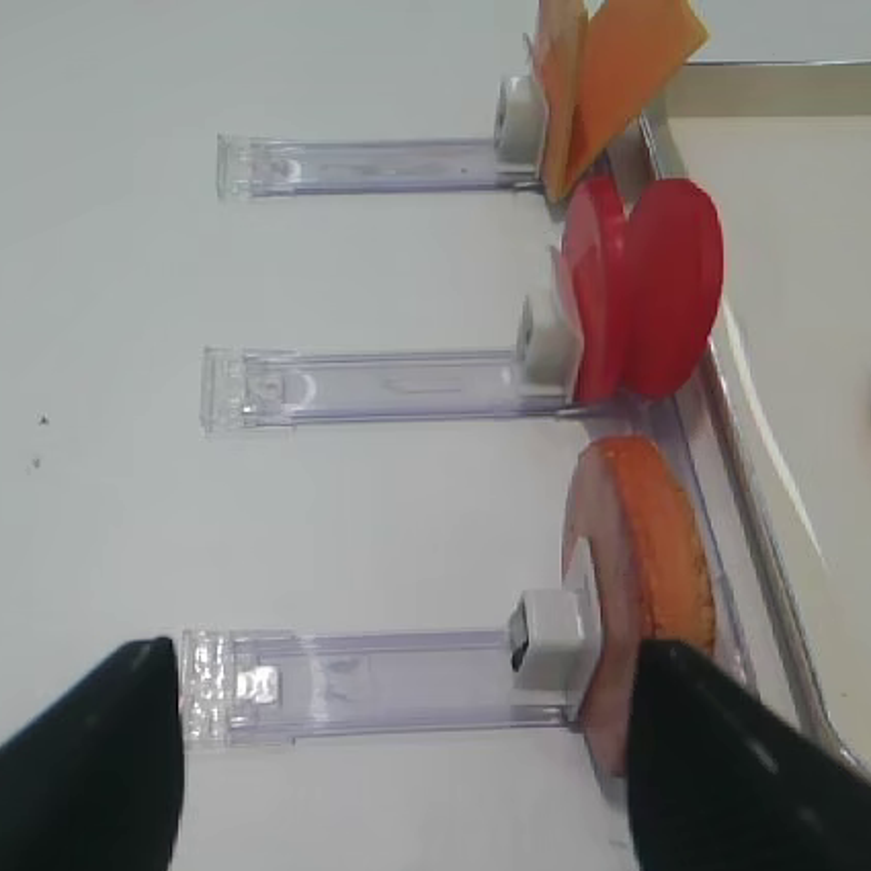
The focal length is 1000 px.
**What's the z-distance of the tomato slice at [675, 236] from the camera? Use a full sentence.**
Relative to the camera, the tomato slice at [675, 236] sits at a depth of 34.9 cm.

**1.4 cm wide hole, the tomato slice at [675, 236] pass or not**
Nope

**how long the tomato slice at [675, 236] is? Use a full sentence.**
At its longest, the tomato slice at [675, 236] measures roughly 7.6 cm.

